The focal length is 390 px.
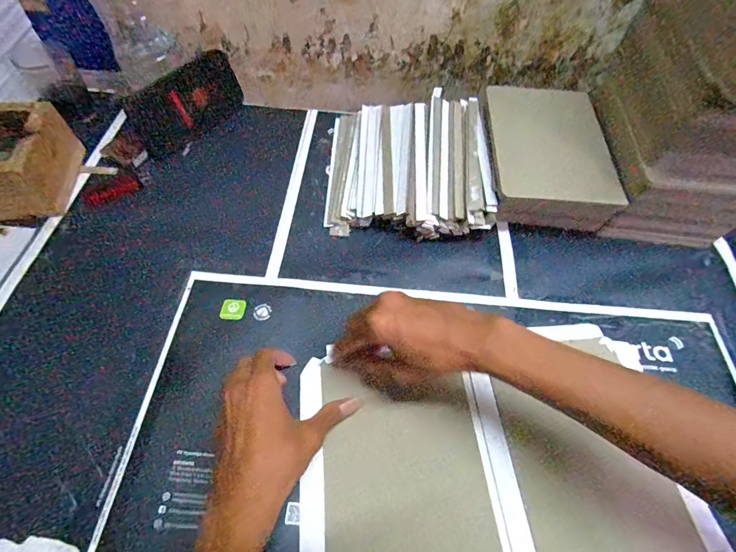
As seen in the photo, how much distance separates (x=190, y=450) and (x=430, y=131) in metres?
0.48

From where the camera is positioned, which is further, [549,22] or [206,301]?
[549,22]

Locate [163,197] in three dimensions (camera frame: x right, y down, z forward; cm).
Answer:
(-27.4, -10.5, 52.2)

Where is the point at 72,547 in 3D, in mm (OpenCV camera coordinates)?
(-237, 218, 312)

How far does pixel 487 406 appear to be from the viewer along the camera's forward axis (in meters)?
0.38

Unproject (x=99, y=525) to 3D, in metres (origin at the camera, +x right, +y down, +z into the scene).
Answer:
(-0.220, 0.205, 0.319)

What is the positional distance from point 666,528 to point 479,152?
0.44 m

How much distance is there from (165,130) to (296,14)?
26.0 centimetres

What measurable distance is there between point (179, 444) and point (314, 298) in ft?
0.63

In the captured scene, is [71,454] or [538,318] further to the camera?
[538,318]

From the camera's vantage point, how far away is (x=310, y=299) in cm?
44.1

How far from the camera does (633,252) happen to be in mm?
484

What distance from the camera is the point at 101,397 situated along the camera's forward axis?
37.3 cm

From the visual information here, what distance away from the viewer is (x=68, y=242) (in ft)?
1.53

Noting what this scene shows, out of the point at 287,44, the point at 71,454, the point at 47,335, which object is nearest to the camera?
the point at 71,454

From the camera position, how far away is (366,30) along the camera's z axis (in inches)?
23.48

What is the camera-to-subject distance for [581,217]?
485 mm

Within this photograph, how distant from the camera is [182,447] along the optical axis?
354 mm

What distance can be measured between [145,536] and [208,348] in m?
0.16

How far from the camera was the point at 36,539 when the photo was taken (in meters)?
0.32

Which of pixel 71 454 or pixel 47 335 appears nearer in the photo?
pixel 71 454

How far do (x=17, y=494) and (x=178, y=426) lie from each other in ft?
0.43

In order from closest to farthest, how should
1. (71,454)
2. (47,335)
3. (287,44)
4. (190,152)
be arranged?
(71,454) → (47,335) → (190,152) → (287,44)
